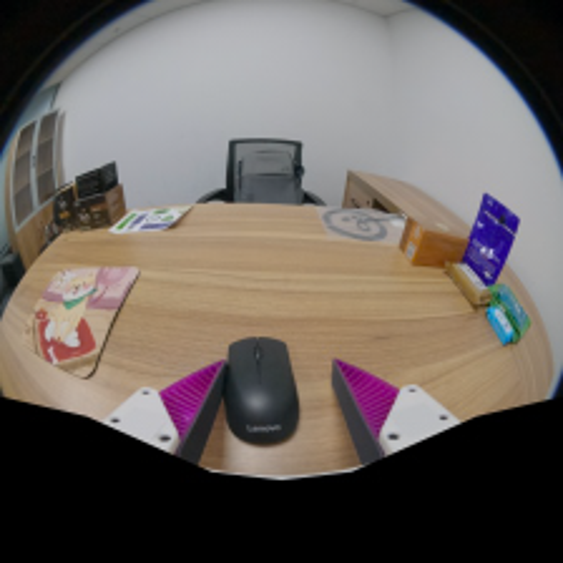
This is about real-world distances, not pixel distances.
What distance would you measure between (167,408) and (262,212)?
18.54 inches

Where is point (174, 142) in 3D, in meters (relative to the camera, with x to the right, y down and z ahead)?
(-0.816, -1.055, 1.273)

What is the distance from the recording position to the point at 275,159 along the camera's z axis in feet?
3.33

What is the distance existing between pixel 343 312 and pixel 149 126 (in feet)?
6.21

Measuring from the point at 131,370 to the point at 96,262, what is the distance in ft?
0.92

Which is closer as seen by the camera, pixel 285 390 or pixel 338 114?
pixel 285 390

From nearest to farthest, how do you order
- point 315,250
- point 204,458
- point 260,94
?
point 204,458 < point 315,250 < point 260,94

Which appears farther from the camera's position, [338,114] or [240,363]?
[338,114]

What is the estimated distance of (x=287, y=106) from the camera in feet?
3.85

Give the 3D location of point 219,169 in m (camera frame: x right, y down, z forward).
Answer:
(-0.464, -0.830, 1.454)

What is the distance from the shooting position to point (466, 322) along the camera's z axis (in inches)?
9.99

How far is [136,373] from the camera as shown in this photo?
0.17 metres

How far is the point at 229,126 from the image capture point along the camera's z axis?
1.25m

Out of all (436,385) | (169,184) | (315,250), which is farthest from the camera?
(169,184)

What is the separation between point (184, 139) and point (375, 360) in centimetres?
176.6

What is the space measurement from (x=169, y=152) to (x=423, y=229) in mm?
1747

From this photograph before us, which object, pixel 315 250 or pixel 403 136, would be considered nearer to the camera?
pixel 315 250

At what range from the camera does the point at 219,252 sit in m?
0.35

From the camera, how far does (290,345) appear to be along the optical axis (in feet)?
0.73

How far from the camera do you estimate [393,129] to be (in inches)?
47.86

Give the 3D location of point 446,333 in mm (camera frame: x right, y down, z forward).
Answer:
(233, 74, 239)

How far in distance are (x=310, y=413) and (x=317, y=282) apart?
18.3 centimetres

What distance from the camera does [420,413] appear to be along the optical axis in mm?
70
